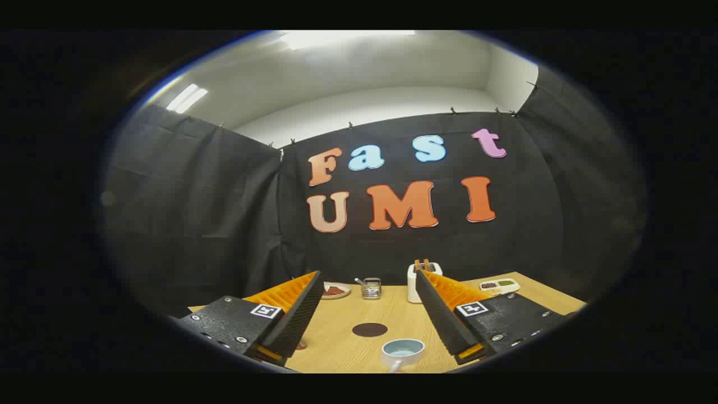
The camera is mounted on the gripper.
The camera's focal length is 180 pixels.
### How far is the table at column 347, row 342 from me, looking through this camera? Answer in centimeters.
Approx. 43.6 cm

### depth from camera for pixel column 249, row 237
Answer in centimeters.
Approx. 128.5 cm

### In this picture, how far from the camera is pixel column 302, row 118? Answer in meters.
Approx. 1.798 m

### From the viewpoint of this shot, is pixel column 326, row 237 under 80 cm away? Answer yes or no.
No

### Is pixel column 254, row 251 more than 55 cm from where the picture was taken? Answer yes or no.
Yes

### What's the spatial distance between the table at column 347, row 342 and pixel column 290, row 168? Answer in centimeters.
Approx. 158.2 cm

